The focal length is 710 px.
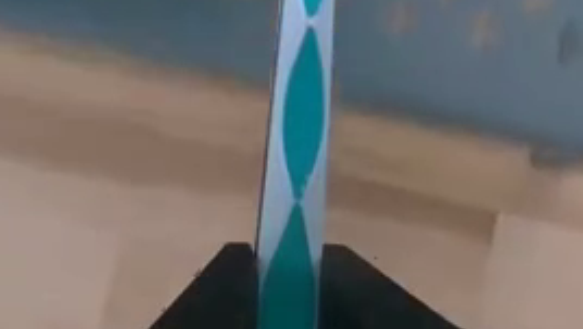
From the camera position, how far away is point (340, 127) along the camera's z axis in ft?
0.988

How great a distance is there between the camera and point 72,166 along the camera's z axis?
317mm

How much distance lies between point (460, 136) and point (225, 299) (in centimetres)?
22.5

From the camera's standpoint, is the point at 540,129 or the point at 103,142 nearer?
the point at 540,129

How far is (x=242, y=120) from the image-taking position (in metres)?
0.307

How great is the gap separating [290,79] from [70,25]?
247 millimetres

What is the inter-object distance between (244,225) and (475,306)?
98mm

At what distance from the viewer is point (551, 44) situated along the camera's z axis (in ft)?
0.952

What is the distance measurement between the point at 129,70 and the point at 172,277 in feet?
0.306

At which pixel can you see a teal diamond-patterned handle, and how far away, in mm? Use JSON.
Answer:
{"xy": [296, 168], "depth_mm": 100}

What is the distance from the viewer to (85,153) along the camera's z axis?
1.036 feet

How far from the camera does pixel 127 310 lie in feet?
1.021

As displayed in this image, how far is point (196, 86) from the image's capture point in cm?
31.0

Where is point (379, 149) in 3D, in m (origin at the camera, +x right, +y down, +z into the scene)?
(0.035, -0.006, 0.298)

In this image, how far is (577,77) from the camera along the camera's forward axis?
0.288m

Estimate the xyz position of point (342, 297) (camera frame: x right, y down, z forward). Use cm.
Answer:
(0.6, 1.6, 8.9)

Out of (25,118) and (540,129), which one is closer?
(540,129)
